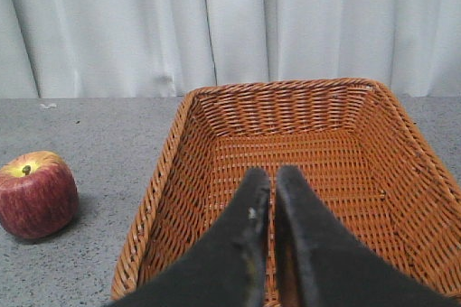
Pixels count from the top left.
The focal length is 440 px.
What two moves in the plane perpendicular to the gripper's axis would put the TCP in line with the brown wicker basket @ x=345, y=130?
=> 3.9 inches to the right, 6.3 inches down
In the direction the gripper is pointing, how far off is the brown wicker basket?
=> ~15.4 inches
